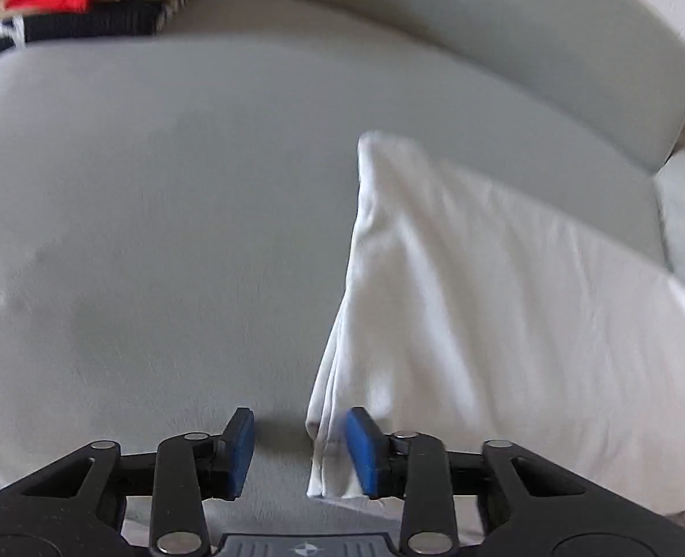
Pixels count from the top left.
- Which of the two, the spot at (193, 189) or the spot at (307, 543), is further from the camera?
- the spot at (193, 189)
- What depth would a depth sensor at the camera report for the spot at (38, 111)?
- 243 mm
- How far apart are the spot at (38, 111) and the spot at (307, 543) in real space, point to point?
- 332 mm
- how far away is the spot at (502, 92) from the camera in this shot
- 487 mm
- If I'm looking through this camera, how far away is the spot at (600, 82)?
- 506 mm
